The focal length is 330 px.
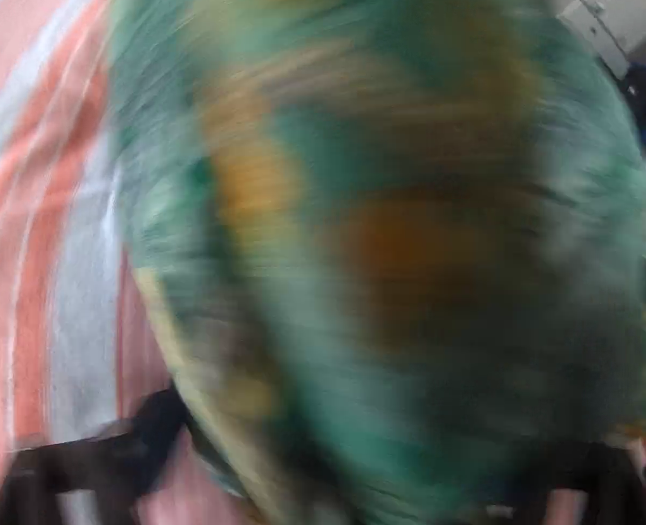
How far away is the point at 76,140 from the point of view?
10.0cm

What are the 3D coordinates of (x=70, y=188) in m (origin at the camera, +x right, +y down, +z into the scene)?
(-0.091, -0.028, 0.094)

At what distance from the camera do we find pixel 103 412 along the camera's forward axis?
0.077 meters

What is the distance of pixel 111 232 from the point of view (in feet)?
0.315

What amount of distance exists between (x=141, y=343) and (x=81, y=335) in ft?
0.068

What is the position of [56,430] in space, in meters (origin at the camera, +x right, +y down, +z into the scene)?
(-0.081, 0.051, 0.068)

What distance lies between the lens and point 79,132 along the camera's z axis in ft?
0.333

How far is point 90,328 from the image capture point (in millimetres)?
84

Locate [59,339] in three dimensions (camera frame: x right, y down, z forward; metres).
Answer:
(-0.082, 0.023, 0.079)

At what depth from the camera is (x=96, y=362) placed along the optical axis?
82 millimetres

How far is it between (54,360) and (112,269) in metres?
0.036

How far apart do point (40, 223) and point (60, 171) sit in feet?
0.072

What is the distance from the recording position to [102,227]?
3.76 inches

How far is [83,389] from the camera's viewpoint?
77mm

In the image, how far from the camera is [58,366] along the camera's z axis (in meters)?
0.076
